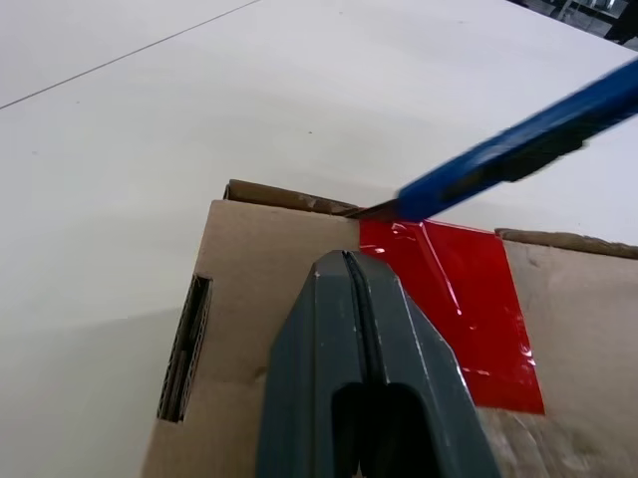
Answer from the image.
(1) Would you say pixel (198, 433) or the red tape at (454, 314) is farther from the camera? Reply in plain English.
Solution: The more distant is the red tape at (454, 314).
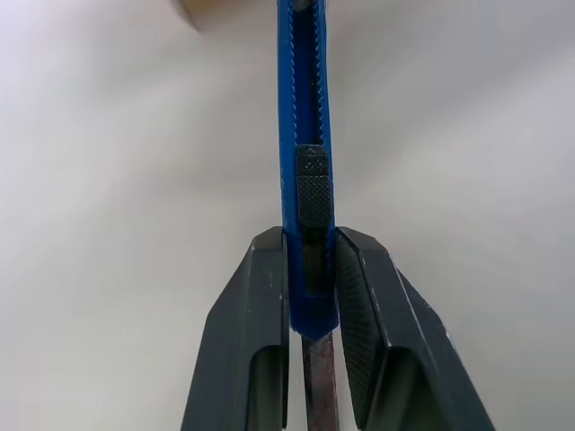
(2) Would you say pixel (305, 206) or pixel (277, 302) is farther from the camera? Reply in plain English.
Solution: The more distant is pixel (305, 206).
